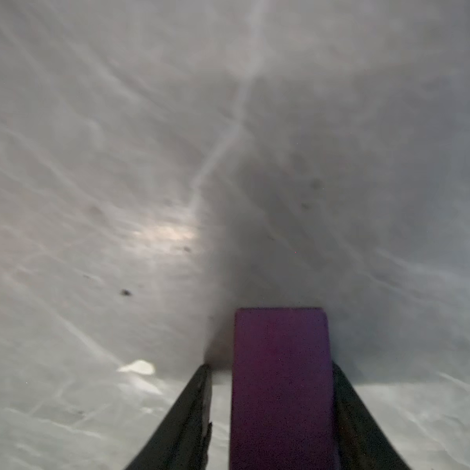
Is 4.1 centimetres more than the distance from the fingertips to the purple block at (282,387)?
yes

